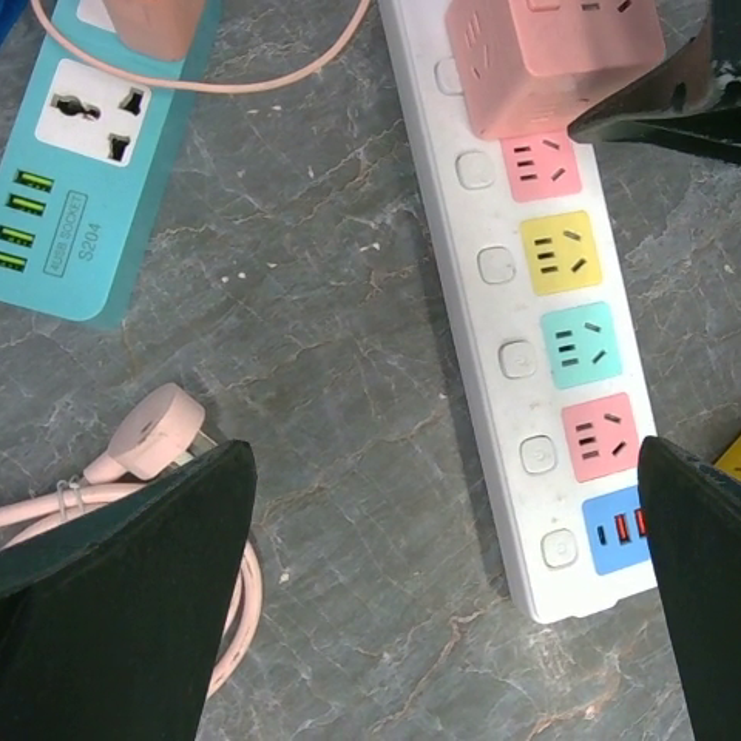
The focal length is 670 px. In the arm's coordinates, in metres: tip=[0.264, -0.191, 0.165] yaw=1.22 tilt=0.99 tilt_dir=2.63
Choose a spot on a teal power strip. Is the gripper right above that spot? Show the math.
Teal power strip: at (62, 238)
Going straight down, the gripper lands at: (364, 445)
Gap right in the image ≈ -0.117 m
Gap up in the image ≈ 0.078 m
Image right, in the arm's axes = (cos(yaw), sin(yaw)) = (cos(1.22), sin(1.22)) = (0.344, 0.939)
Image up, in the arm's axes = (-sin(yaw), cos(yaw)) = (-0.939, 0.344)
Move = gap right × image right + gap up × image up = -0.117 × (0.344, 0.939) + 0.078 × (-0.939, 0.344) = (-0.113, -0.083) m
New position = tip + move = (0.264, -0.191) + (-0.113, -0.083) = (0.151, -0.274) m
Distance to move = √((-0.113)² + (-0.083)²) = 0.140 m
Lined up (within 0.02 m)? 0.140 ≥ 0.02, so no
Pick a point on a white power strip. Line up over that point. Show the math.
White power strip: at (521, 240)
Going straight down, the gripper lands at: (364, 445)
Gap right in the image ≈ 0.064 m
Gap up in the image ≈ 0.088 m
Image right, in the arm's axes = (cos(yaw), sin(yaw)) = (cos(1.22), sin(1.22)) = (0.344, 0.939)
Image up, in the arm's axes = (-sin(yaw), cos(yaw)) = (-0.939, 0.344)
Move = gap right × image right + gap up × image up = 0.064 × (0.344, 0.939) + 0.088 × (-0.939, 0.344) = (-0.061, 0.090) m
New position = tip + move = (0.264, -0.191) + (-0.061, 0.090) = (0.203, -0.101) m
Distance to move = √((-0.061)² + 0.090²) = 0.109 m
Lined up already (within 0.02 m)? 0.109 ≥ 0.02, so no
